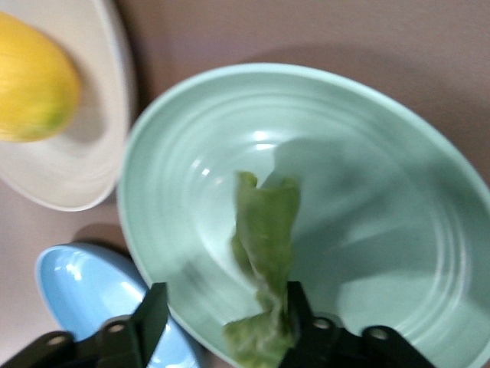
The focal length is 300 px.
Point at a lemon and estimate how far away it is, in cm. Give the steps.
Pixel: (40, 80)
Endpoints: (40, 32), (40, 139)
Size in pixels = 139 − 32 = 107 px
True size ≈ 5.8 cm
Depth = focal length × true size / size in pixels = 300 × 5.8 / 107 = 16.3 cm
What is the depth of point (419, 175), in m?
0.118
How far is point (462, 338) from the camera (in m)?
0.131
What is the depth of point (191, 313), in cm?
21.0
